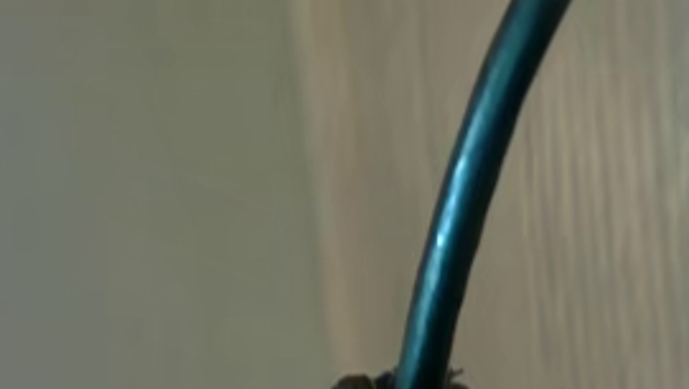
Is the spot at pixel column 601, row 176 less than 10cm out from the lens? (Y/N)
N
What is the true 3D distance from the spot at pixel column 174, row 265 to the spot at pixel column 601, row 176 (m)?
0.334m
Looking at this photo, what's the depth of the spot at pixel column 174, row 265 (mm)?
585mm
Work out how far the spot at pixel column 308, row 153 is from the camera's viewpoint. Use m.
0.590m
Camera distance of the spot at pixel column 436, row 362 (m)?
0.085m
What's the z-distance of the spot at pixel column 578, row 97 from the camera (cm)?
34.5cm
